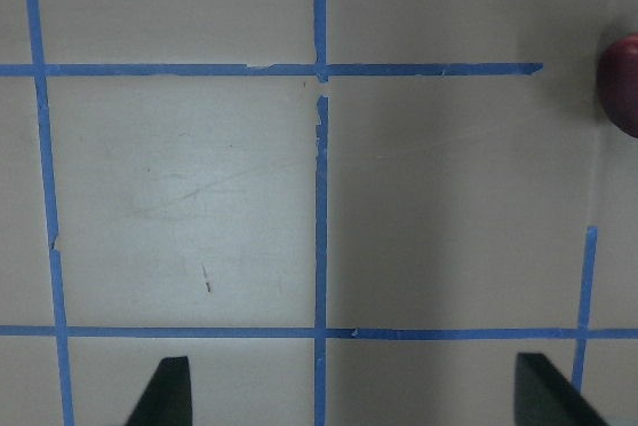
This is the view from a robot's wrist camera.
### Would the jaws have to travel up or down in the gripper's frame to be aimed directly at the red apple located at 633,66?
up

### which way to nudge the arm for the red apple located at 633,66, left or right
right

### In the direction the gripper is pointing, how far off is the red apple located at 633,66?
24.4 cm

